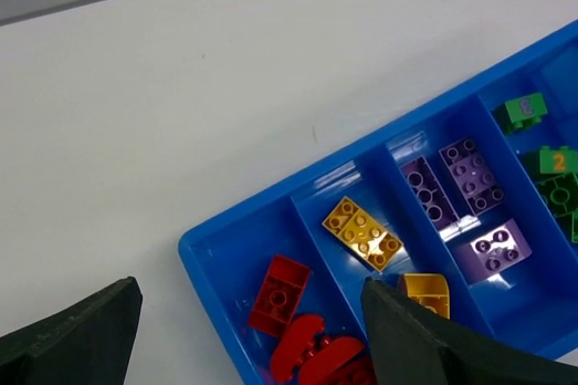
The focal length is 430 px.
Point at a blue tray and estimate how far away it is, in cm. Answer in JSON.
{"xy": [547, 305], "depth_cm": 35.7}
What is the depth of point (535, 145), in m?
0.38
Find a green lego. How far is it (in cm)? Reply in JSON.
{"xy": [521, 113], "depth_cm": 35.2}
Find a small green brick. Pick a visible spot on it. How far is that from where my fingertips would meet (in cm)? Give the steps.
Where the fingertips would meet: at (248, 289), depth ≈ 14.9 cm
Small green brick: at (563, 195), depth ≈ 34.5 cm
Ahead = object depth − fingertip depth = 34.5 − 14.9 = 19.6 cm
Right of the fingertips ≈ 24.4 cm
Down from the fingertips ≈ -5.0 cm
Straight-line distance = √(ahead² + right² + down²) = √(19.6² + 24.4² + (-5.0)²) = 31.7 cm
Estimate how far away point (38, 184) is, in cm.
39.9
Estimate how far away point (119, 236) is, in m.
0.39
